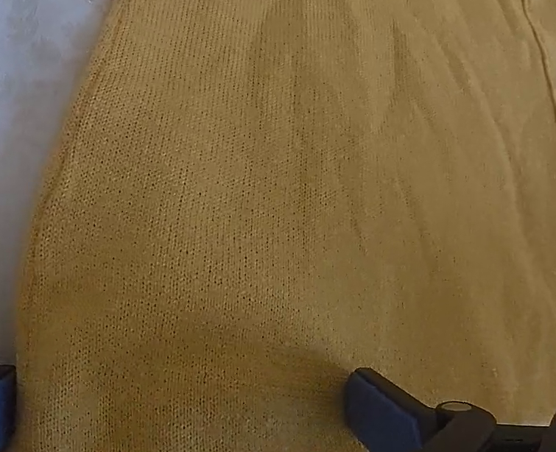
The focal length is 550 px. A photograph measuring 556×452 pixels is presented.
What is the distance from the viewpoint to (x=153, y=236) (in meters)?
0.129

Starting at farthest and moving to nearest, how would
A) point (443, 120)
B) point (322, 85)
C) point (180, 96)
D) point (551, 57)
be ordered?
1. point (551, 57)
2. point (443, 120)
3. point (322, 85)
4. point (180, 96)

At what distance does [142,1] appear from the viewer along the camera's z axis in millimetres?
154

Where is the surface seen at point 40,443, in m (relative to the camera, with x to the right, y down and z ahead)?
(-0.051, 0.048, 0.106)

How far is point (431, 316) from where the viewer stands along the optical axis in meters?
0.164

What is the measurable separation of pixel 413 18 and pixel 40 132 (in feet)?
0.508

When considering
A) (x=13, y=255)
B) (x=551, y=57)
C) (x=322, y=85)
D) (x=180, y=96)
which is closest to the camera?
(x=13, y=255)

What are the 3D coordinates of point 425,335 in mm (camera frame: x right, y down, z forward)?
(45, 32, 161)

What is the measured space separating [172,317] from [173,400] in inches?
0.77

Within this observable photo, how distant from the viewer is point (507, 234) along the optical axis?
0.625 feet

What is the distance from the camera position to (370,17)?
0.198 m

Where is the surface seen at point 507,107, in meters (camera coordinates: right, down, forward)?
(0.100, -0.050, 0.219)

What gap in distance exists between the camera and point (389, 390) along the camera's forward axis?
0.382 ft

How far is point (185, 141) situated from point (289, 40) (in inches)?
2.26

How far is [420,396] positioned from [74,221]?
0.108m

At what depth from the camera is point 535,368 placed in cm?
17.6

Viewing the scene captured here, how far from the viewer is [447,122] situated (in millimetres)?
196

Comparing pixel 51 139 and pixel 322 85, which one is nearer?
pixel 51 139

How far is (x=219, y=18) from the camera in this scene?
6.48 inches

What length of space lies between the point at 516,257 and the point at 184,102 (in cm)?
12.9

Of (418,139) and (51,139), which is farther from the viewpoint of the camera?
(418,139)

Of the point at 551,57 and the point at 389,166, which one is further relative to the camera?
the point at 551,57

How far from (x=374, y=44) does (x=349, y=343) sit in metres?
0.109
